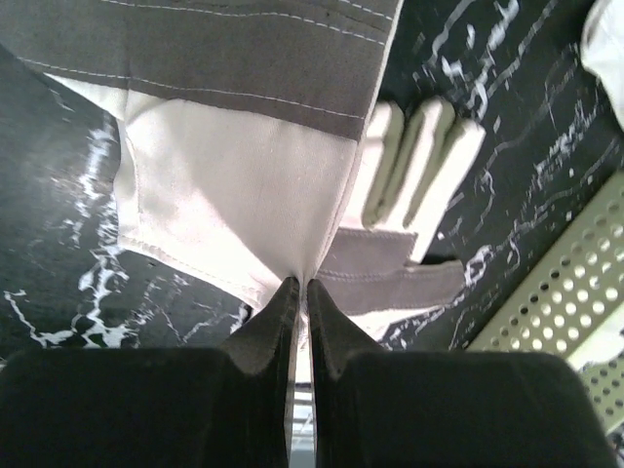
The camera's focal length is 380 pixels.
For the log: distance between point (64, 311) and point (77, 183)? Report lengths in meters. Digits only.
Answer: 0.098
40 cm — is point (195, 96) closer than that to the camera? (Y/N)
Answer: Y.
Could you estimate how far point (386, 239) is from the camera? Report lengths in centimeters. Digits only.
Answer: 29.1
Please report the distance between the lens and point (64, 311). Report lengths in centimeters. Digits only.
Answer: 26.1
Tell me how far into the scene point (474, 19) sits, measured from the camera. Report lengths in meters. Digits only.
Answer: 0.232
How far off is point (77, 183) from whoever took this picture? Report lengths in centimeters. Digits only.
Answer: 22.0
